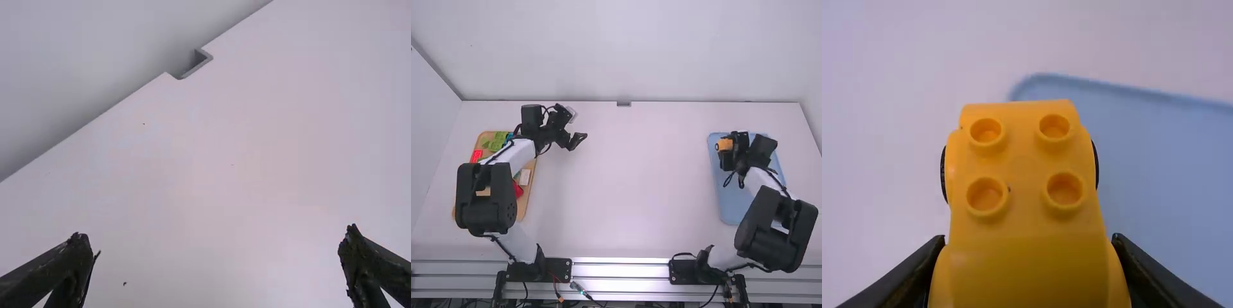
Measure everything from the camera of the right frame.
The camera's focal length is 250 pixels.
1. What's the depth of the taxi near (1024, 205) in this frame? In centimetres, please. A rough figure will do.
It's about 7 centimetres away.
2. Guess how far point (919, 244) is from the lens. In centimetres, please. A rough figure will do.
That's 18 centimetres.
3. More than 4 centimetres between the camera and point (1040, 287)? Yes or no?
Yes
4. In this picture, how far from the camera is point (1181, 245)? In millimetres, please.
The depth is 200 millimetres.
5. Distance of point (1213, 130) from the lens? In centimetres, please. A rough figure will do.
I'd estimate 24 centimetres.
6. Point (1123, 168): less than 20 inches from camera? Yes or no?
Yes
